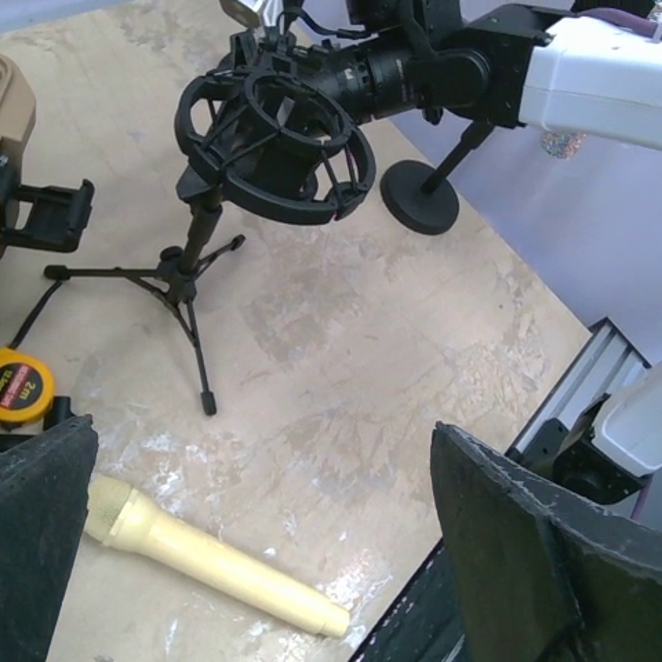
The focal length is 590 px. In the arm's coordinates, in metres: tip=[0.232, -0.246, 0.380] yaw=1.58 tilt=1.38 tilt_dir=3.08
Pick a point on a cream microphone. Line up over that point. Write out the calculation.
Cream microphone: pixel (130, 524)
Spot straight below the gripper: (121, 596)
Gap right in the picture ≈ -0.004 m
Gap up in the picture ≈ 0.043 m
Picture right, in the arm's axes = (cos(yaw), sin(yaw)) = (cos(1.58), sin(1.58)) = (-0.009, 1.000)
Picture up, in the arm's axes = (-sin(yaw), cos(yaw)) = (-1.000, -0.009)
Move = gap right * picture right + gap up * picture up = -0.004 * (-0.009, 1.000) + 0.043 * (-1.000, -0.009) = (-0.043, -0.004) m
Goal = tip + move = (0.232, -0.246) + (-0.043, -0.004) = (0.189, -0.250) m
Distance to move = sqrt((-0.043)^2 + (-0.004)^2) = 0.043 m
Lined up to begin with (within 0.02 m)? 0.043 >= 0.02, so no
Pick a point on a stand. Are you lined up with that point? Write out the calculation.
Stand: pixel (182, 265)
Spot straight below the gripper: (121, 596)
Gap right in the picture ≈ 0.007 m
Gap up in the picture ≈ 0.251 m
Picture right, in the arm's axes = (cos(yaw), sin(yaw)) = (cos(1.58), sin(1.58)) = (-0.009, 1.000)
Picture up, in the arm's axes = (-sin(yaw), cos(yaw)) = (-1.000, -0.009)
Move = gap right * picture right + gap up * picture up = 0.007 * (-0.009, 1.000) + 0.251 * (-1.000, -0.009) = (-0.251, 0.005) m
Goal = tip + move = (0.232, -0.246) + (-0.251, 0.005) = (-0.019, -0.241) m
Distance to move = sqrt((-0.251)^2 + 0.005^2) = 0.251 m
Lined up (within 0.02 m)? 0.251 >= 0.02, so no
